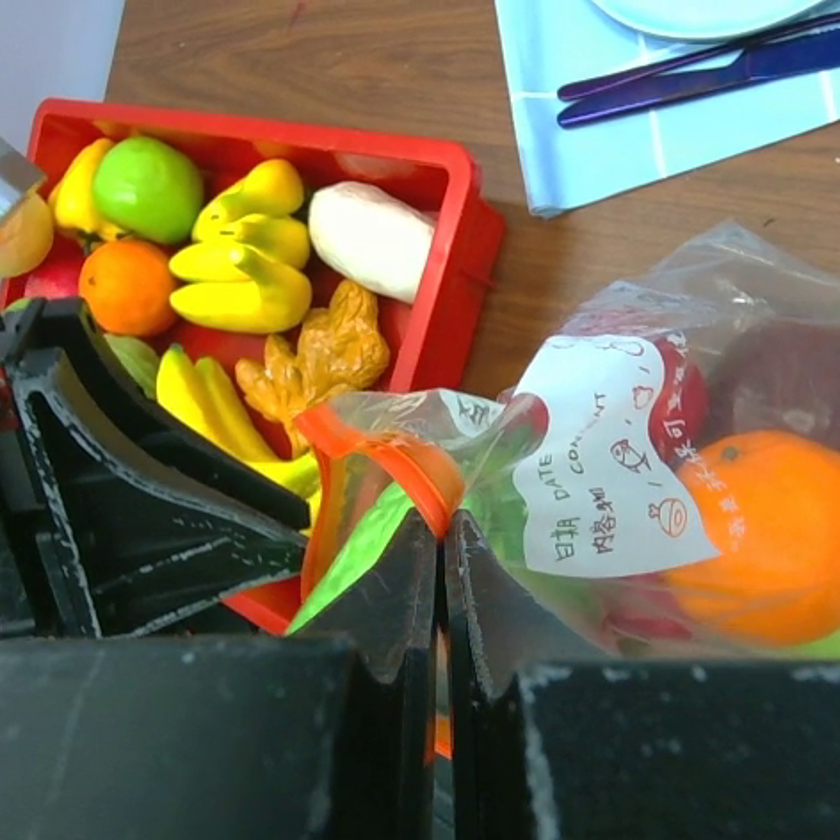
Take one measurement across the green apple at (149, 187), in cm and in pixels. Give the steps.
Real size ~ 6.6 cm
Edge pixels: (130, 227), (170, 148)
Size in the image = sqrt((170 - 130)**2 + (227 - 148)**2) = 89 px
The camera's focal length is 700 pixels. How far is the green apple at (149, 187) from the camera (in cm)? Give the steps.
Depth = focal length * real size / size in the image = 700 * 6.6 / 89 = 51.9 cm
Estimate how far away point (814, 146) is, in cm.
34.1
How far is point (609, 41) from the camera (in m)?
0.39
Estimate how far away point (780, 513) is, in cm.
22.5
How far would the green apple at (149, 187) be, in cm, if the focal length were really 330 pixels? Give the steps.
Depth = focal length * real size / size in the image = 330 * 6.6 / 89 = 24.5 cm
